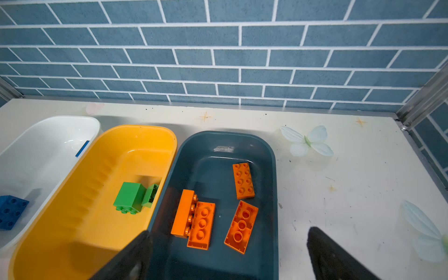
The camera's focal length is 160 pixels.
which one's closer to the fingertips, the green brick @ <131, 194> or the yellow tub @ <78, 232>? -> The green brick.
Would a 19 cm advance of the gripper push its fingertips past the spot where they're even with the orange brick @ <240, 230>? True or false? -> True.
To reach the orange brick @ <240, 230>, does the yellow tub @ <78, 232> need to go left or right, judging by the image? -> Right.
